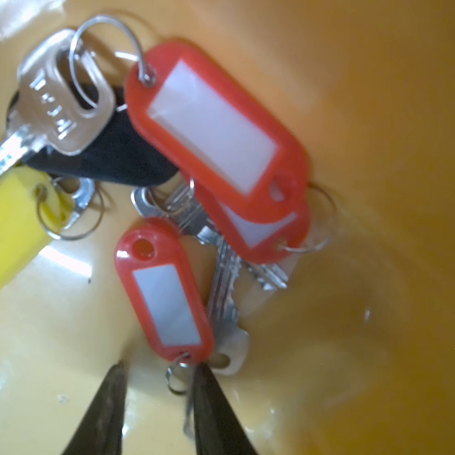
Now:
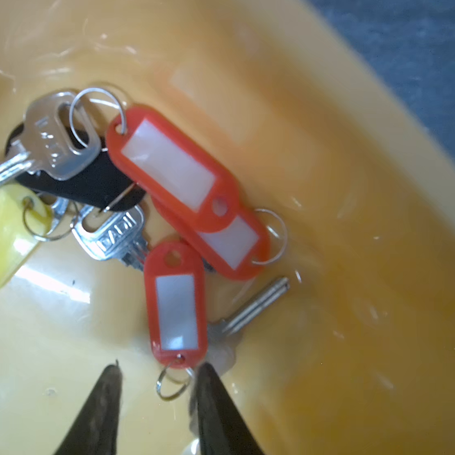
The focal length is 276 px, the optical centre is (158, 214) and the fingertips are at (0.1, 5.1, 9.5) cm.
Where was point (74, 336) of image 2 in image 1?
[88, 341]
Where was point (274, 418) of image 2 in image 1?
[318, 443]
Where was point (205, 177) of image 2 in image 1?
[263, 145]
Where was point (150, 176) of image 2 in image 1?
[183, 144]
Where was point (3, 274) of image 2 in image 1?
[6, 272]
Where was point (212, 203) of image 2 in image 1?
[269, 184]
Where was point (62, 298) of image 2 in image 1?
[76, 298]
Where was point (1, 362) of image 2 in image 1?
[6, 365]
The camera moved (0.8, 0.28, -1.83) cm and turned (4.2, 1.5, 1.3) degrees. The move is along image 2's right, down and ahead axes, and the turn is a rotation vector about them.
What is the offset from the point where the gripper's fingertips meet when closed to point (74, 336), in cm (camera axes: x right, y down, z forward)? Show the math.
Match in image 1: (88, 341)
Lens distortion: small
Corrected for the turn = (88, 341) rotated by (-4.2, -1.5, -1.3) degrees = (81, 369)
Parallax in y = 369 − 336 = 33 px
Pixels from centre = 369 − 214 = 155 px
Depth = (focal length × move down − pixels from centre × move ahead) ÷ parallax = (276 × 0.28 − 155 × (-1.83)) ÷ 33 = (77.28 − (-283.65)) ÷ 33 = 360.93 ÷ 33 = 10.9 cm
Right of the camera ≈ -3.3 cm
Down from the camera ≈ 4.5 cm
From the fingertips = (right, down, depth) − fingertips = (-3.3, 4.5, 10.9) − (0.1, 5.1, 9.5) = (-3.4, -0.6, 1.4) cm
Between the fingers? maybe
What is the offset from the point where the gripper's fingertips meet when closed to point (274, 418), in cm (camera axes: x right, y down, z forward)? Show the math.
Match in image 1: (318, 443)
Lens distortion: small
Corrected for the turn = (318, 443) rotated by (-4.2, -1.5, -1.3) degrees = (324, 471)
Parallax in y = 471 − 418 = 53 px
Pixels from centre = 471 − 214 = 257 px
Depth = (focal length × move down − pixels from centre × move ahead) ÷ parallax = (276 × 0.28 − 257 × (-1.83)) ÷ 53 = (77.28 − (-470.31)) ÷ 53 = 547.59 ÷ 53 = 10.3 cm
Right of the camera ≈ 4.3 cm
Down from the camera ≈ 7.1 cm
From the fingertips = (right, down, depth) − fingertips = (4.3, 7.1, 10.3) − (0.1, 5.1, 9.5) = (4.2, 2.0, 0.8) cm
Between the fingers? no
